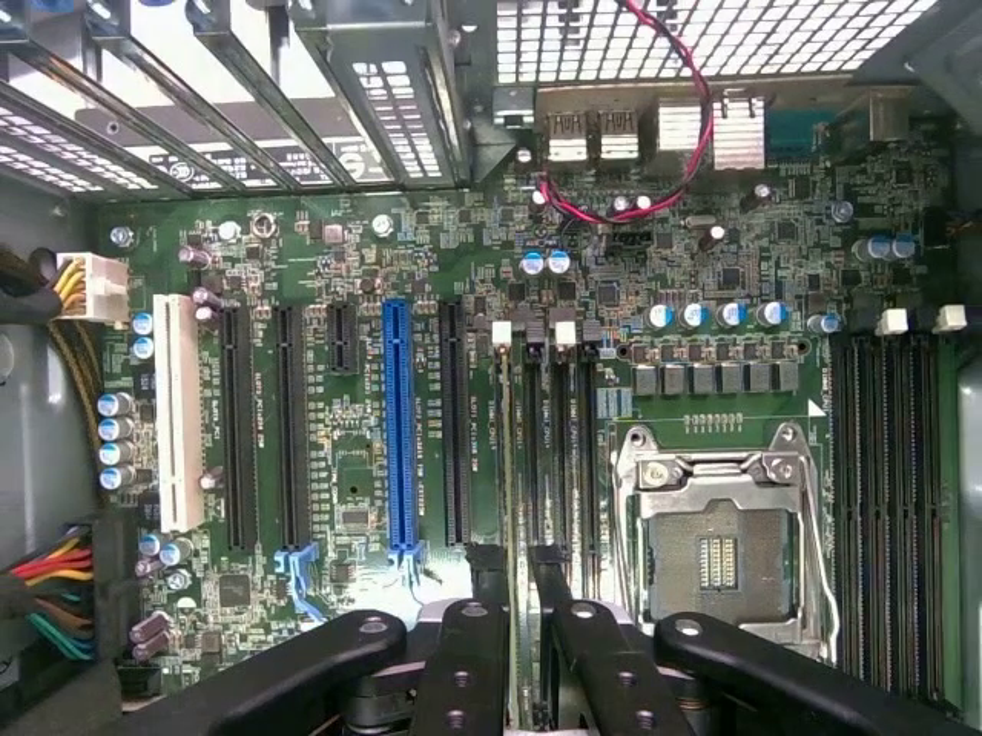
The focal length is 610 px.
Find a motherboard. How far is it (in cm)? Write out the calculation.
Position in the image: (379, 384)
Edges: (111, 484), (835, 411)
Span in the image = √((835 - 111)² + (484 - 411)²) = 728 px
Physical span ≈ 27.1 cm
Distance = focal length × physical span / span in the image = 610 × 27.1 / 728 = 22.7 cm
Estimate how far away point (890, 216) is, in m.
0.224
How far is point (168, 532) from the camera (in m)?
0.228
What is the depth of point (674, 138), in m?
0.198
